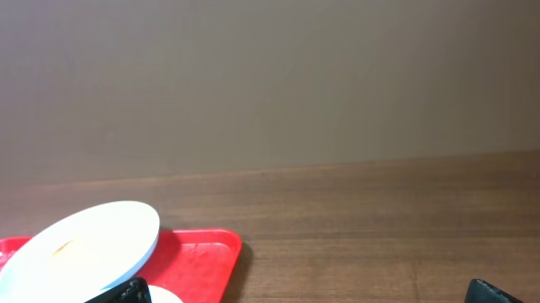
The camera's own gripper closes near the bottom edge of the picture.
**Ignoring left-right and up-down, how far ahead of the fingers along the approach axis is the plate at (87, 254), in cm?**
27.0 cm.

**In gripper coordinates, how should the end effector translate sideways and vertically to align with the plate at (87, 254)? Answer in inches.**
Left 11.5 in; down 8.0 in.

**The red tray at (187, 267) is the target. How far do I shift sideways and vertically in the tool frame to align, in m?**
Left 0.145 m; down 0.193 m.

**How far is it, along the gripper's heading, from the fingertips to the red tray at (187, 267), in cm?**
23.6 cm.

